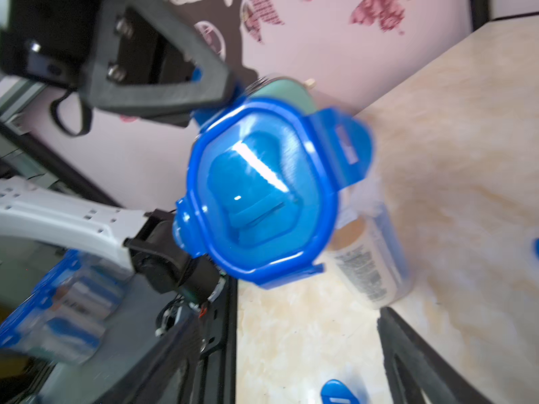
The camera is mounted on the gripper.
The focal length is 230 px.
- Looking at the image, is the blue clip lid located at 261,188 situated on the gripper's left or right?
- Left
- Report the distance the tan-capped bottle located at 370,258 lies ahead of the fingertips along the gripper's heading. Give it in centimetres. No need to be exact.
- Roughly 9 centimetres
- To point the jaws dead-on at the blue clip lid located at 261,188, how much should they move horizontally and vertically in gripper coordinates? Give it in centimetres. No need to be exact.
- 1 centimetre left, 4 centimetres up
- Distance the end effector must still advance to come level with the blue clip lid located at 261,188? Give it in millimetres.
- Roughly 34 millimetres
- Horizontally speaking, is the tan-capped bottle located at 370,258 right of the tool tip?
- Yep
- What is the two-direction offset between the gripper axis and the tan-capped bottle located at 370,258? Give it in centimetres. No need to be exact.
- 7 centimetres right, 4 centimetres down
